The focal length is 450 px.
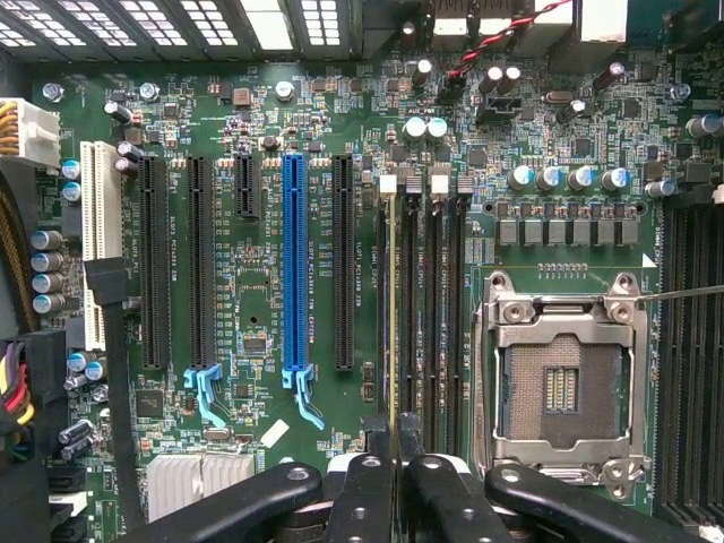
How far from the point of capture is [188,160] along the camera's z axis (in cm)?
18.5

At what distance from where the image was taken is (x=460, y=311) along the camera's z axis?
0.192 m

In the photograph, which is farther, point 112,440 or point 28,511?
point 112,440

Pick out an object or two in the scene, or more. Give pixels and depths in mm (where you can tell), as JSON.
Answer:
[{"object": "empty processor socket", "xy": [562, 386], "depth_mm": 195}, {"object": "ram", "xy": [393, 317]}, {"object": "motherboard", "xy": [260, 283], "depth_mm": 195}]

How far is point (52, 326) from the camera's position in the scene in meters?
0.195

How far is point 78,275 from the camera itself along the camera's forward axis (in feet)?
0.639

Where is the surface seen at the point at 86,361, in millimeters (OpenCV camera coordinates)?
(-117, 36, 189)

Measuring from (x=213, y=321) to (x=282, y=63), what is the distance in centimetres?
11.6

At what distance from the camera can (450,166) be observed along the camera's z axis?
0.629 feet

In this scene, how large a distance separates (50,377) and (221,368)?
6.9 cm

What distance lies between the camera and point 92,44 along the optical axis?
0.176m

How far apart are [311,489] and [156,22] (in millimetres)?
166

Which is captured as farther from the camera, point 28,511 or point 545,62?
point 545,62

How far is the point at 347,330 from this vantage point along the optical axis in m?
0.190

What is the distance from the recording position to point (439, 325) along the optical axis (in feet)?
0.631

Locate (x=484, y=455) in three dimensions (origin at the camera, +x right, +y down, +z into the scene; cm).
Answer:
(5.5, 7.8, 19.5)

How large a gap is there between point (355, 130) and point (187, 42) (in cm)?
7.5
